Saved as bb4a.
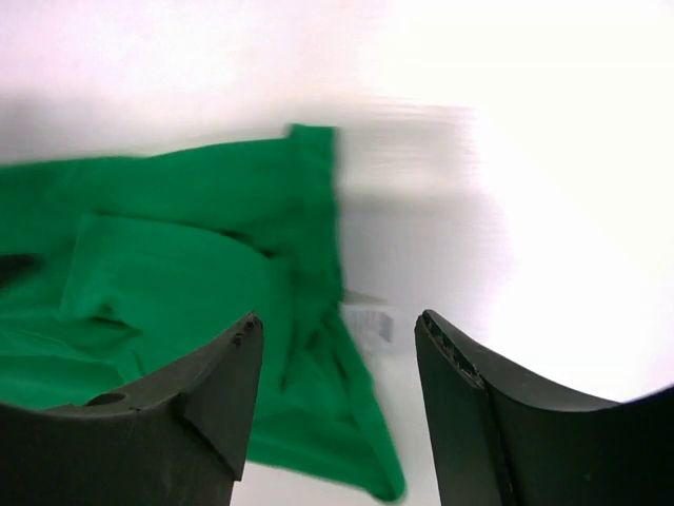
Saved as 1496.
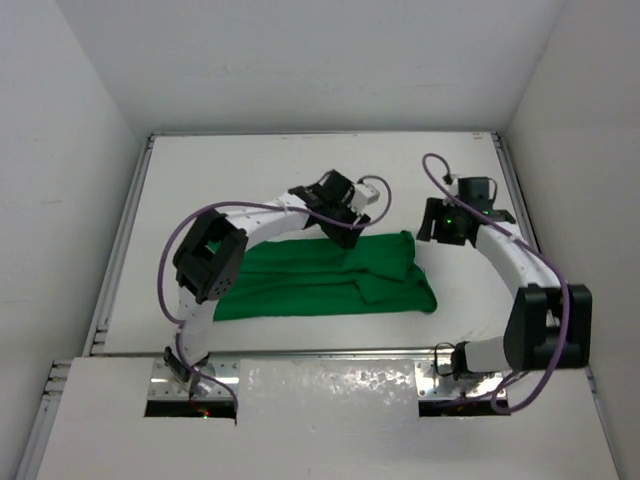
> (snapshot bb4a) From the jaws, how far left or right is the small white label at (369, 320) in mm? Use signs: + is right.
+19
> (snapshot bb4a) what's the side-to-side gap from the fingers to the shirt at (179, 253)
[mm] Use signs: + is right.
-98
